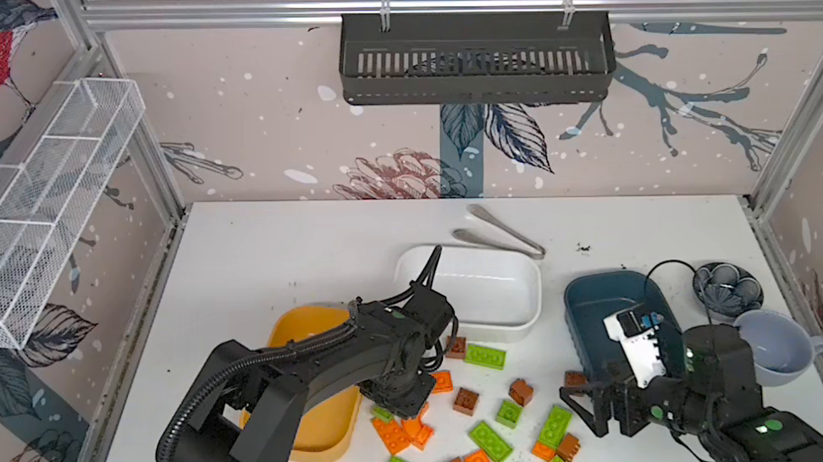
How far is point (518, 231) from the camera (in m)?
1.212
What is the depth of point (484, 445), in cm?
91.3
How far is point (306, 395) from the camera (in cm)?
51.6
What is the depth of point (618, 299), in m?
1.070
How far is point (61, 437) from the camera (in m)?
0.923
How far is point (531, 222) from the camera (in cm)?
121.8
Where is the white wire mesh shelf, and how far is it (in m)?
(32, 211), 0.806 m
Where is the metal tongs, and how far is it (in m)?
(494, 231), 1.214 m
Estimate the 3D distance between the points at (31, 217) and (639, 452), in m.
0.898
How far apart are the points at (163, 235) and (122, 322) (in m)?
0.227
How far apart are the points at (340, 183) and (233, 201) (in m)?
0.234
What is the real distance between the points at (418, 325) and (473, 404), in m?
0.286
